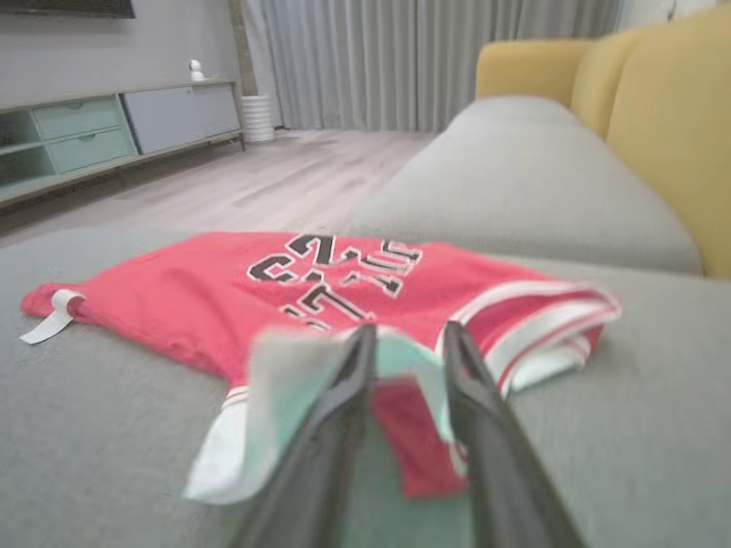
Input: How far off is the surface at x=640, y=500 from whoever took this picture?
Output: 152 mm
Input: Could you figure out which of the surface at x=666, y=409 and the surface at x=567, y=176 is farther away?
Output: the surface at x=567, y=176
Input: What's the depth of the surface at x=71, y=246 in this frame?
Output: 512 mm
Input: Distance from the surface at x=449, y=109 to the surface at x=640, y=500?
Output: 3641 mm
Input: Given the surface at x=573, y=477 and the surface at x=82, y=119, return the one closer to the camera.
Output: the surface at x=573, y=477
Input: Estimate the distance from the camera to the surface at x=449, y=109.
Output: 3385 mm
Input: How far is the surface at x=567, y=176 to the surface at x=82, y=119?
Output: 2232 mm
